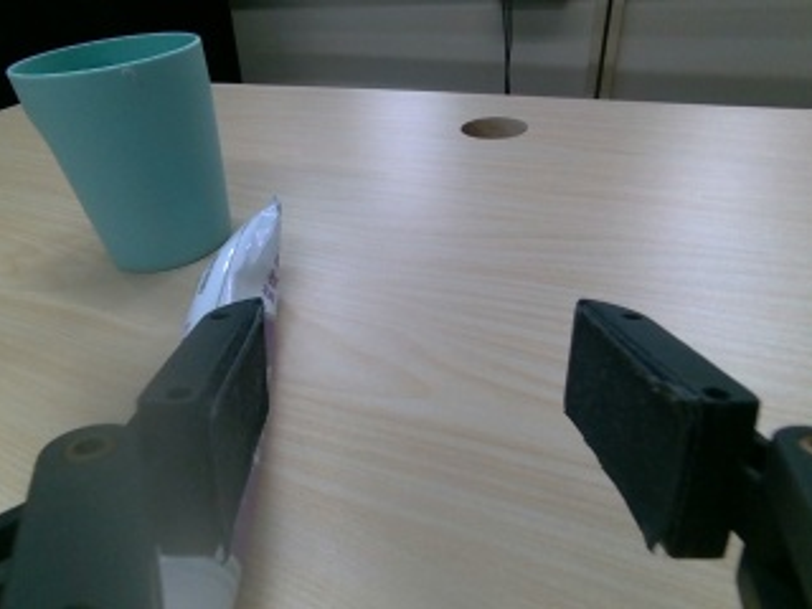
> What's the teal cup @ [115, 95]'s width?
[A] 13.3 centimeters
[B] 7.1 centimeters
B
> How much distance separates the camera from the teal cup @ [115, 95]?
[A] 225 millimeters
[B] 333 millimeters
A
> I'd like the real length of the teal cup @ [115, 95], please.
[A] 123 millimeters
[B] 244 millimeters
A
